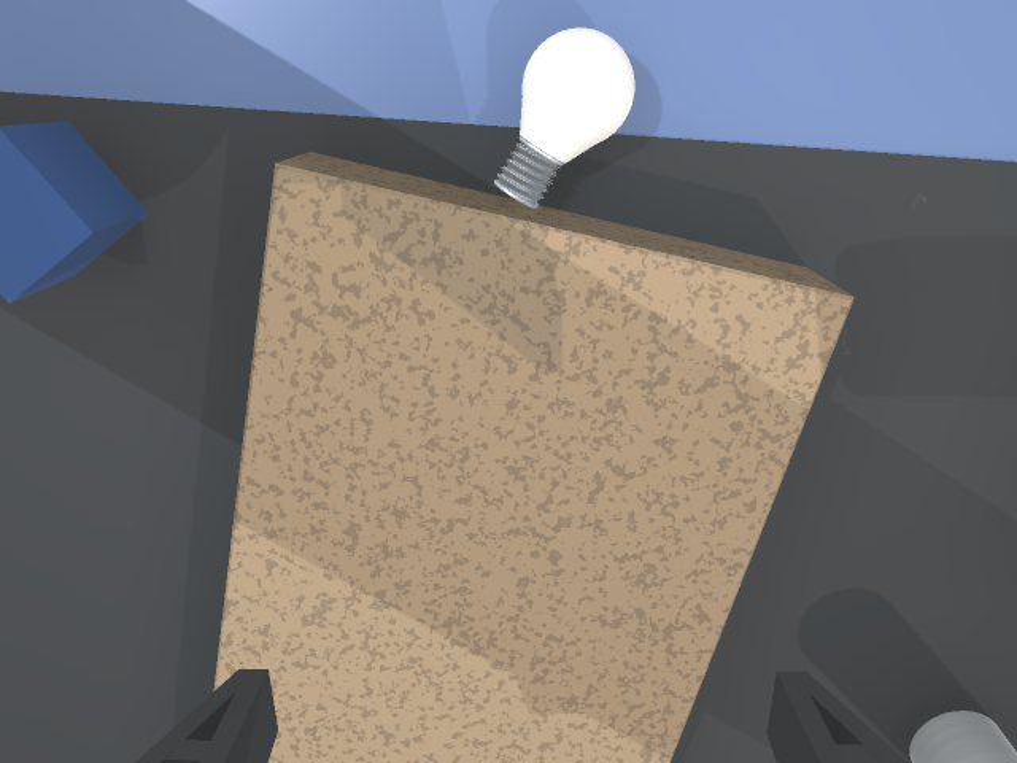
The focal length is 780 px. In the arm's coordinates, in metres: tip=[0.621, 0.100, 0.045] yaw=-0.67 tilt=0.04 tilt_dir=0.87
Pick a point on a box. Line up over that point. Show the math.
Box: pixel (501, 469)
Going straight down, the gripper lands at: (520, 493)
Error right in the picture: about -0.004 m
Error up in the picture: about 0.005 m
Picture right, in the arm's axes = (cos(yaw), sin(yaw)) = (cos(-0.67), sin(-0.67)) = (0.784, -0.621)
Picture up, in the arm's axes = (-sin(yaw), cos(yaw)) = (0.621, 0.784)
Move = error right * picture right + error up * picture up = -0.004 * (0.784, -0.621) + 0.005 * (0.621, 0.784) = (0.000, 0.006) m
Target = tip + move = (0.621, 0.100) + (0.000, 0.006) = (0.621, 0.106) m
Length of the move = sqrt(0.000^2 + 0.006^2) = 0.006 m
Lined up to begin with (within 0.02 m)? 0.006 < 0.02, so yes
